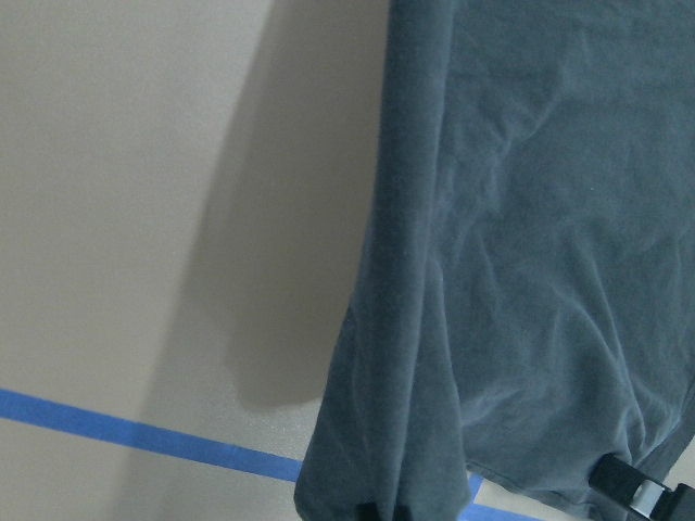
camera depth of pixel (137, 236) = 18.2 centimeters
camera range to pixel (504, 165) = 23.7 centimeters
distance from camera to pixel (396, 395) = 15.6 centimeters
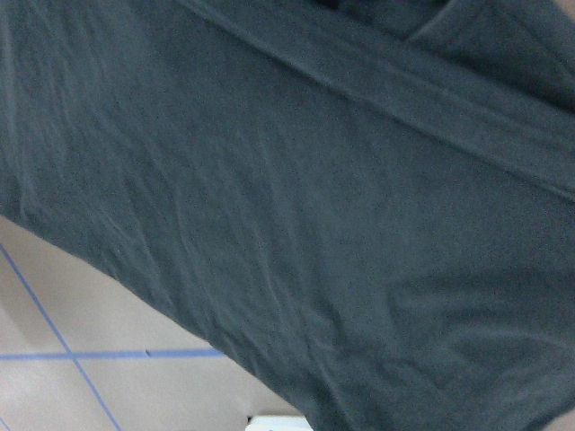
camera depth of pixel (436, 362) = 29.4 centimeters
camera range to pixel (168, 261) = 37.7 centimeters
distance from camera to pixel (13, 124) = 38.9 centimeters
